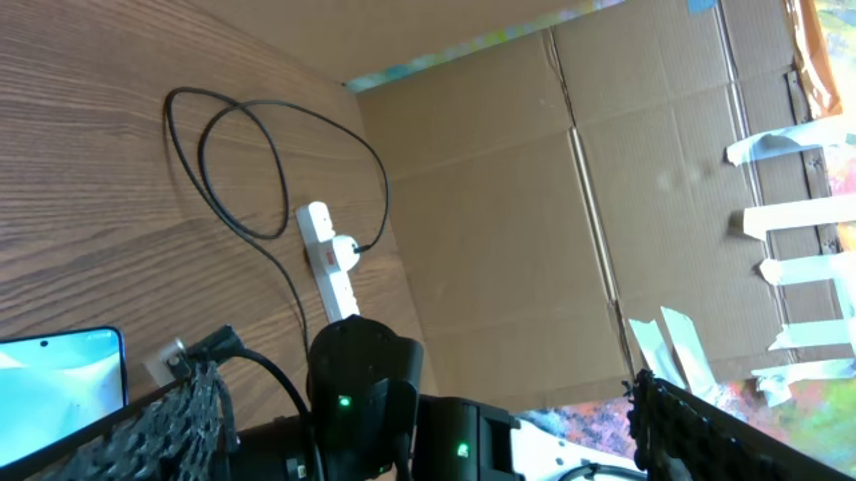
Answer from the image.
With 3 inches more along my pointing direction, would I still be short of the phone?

Yes

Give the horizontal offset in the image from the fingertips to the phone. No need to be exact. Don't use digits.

Nine inches left

